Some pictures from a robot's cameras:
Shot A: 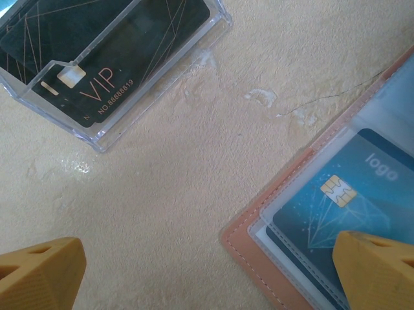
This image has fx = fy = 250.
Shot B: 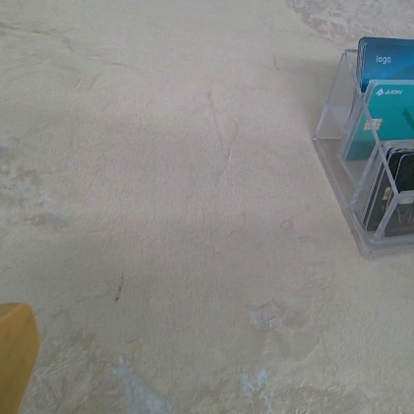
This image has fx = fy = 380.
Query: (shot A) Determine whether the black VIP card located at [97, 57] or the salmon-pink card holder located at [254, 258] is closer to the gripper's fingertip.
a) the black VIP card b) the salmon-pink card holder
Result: b) the salmon-pink card holder
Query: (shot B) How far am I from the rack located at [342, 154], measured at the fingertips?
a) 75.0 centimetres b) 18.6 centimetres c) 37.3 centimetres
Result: b) 18.6 centimetres
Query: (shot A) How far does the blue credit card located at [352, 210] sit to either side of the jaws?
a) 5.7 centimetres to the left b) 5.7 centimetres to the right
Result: b) 5.7 centimetres to the right
